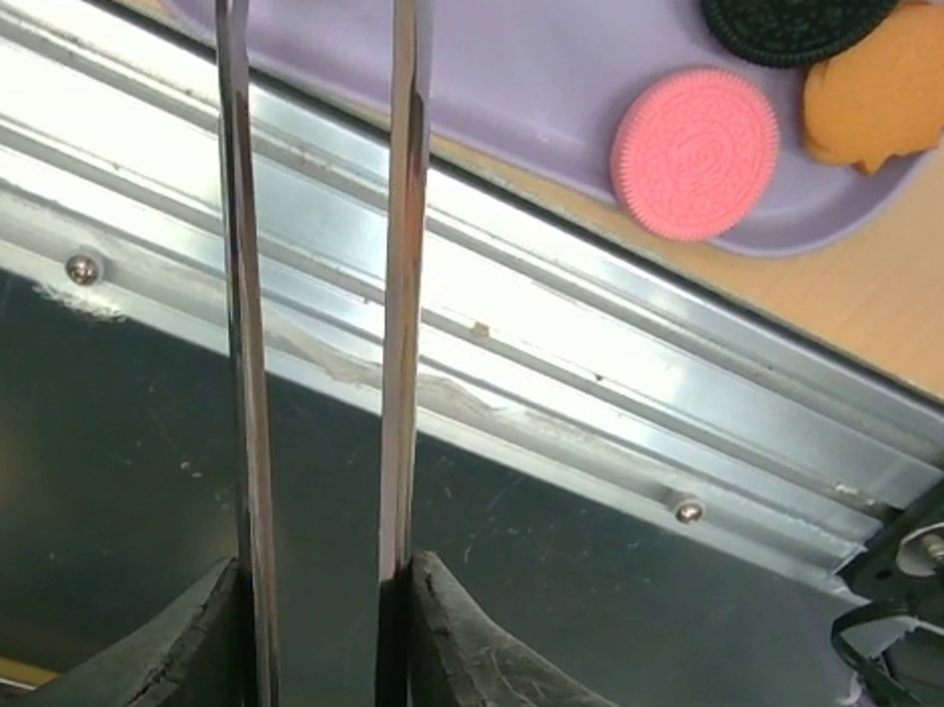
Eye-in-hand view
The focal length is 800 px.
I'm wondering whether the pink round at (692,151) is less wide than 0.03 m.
no
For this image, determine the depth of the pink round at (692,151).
21.2 cm
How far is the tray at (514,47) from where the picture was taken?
20.8 cm
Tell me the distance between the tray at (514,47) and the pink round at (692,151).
5.5 cm
